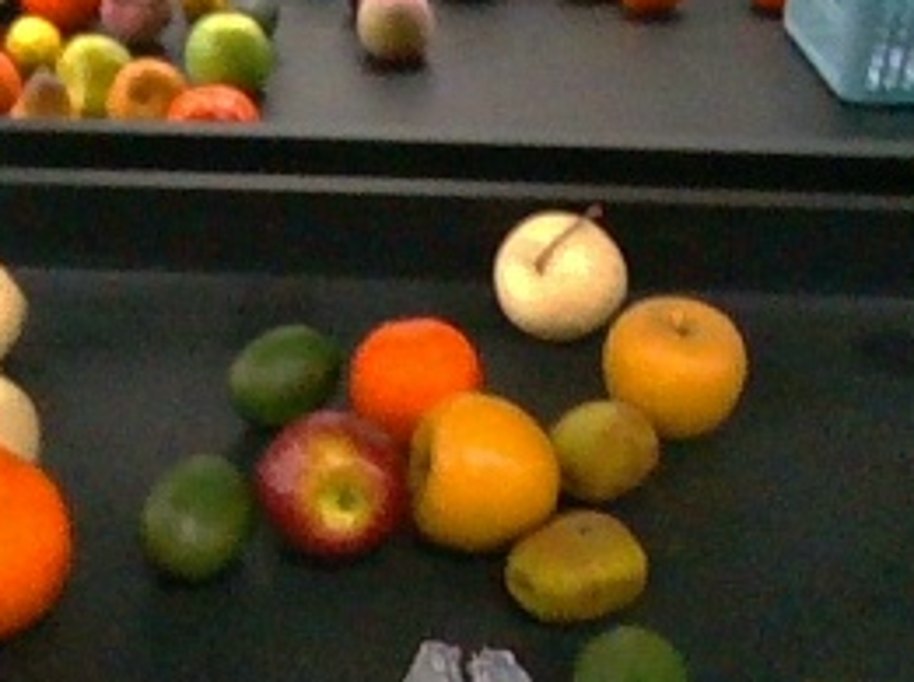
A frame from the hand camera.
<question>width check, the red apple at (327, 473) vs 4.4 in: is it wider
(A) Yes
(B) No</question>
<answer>(B) No</answer>
